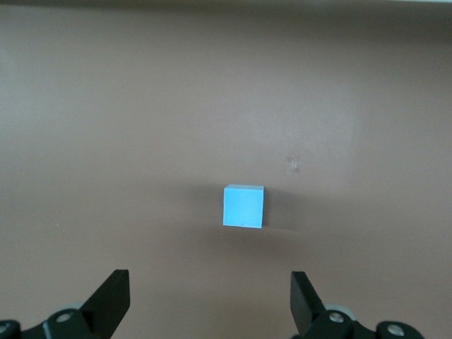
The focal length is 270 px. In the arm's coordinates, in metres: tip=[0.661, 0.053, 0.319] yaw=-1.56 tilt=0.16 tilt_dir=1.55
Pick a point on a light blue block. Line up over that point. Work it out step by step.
Light blue block: pixel (244, 199)
Spot straight below the gripper: (250, 195)
Error right in the image ~ -0.010 m
Error up in the image ~ -0.006 m
Image right, in the arm's axes = (cos(yaw), sin(yaw)) = (cos(-1.56), sin(-1.56)) = (0.011, -1.000)
Image up, in the arm's axes = (-sin(yaw), cos(yaw)) = (1.000, 0.011)
Move = error right * image right + error up * image up = -0.010 * (0.011, -1.000) + (-0.006) * (1.000, 0.011) = (-0.006, 0.010) m
Goal = tip + move = (0.661, 0.053) + (-0.006, 0.010) = (0.655, 0.063) m
Distance to move = sqrt((-0.006)**2 + 0.010**2) = 0.012 m
Lined up before the move (within 0.02 m)? 0.012 < 0.02, so yes
